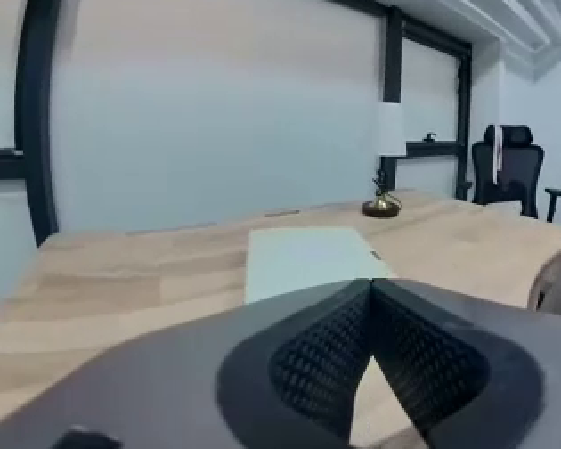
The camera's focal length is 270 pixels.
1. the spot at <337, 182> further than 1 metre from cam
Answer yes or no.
yes
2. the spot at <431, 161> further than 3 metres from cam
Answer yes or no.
no
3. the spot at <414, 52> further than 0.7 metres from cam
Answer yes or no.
yes
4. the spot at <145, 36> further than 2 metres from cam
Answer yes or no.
no
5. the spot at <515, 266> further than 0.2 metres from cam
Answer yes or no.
yes
